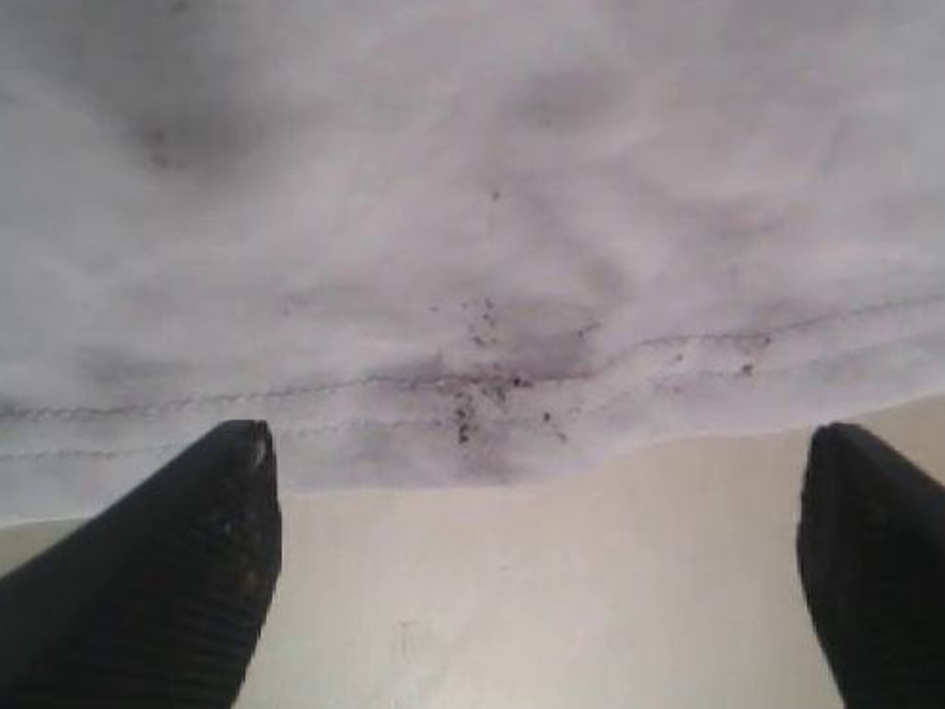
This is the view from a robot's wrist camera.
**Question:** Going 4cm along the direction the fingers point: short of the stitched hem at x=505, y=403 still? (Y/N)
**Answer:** Y

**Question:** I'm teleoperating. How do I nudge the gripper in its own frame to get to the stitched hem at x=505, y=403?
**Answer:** left by 0.8cm, then down by 2.0cm, then forward by 5.6cm

